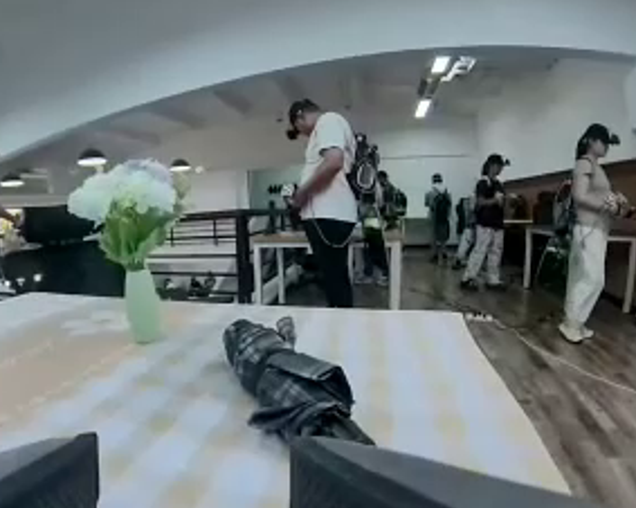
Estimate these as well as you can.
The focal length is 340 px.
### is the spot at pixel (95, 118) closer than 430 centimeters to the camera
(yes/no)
yes

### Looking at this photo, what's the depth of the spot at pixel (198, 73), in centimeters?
I'd estimate 290.5 centimeters.

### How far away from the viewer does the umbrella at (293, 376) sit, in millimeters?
It's about 311 millimeters away.

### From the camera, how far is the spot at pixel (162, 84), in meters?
2.964 meters or so.

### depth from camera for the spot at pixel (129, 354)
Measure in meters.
Looks like 0.466 meters.

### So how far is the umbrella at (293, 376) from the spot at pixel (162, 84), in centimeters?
Looks like 353.6 centimeters.

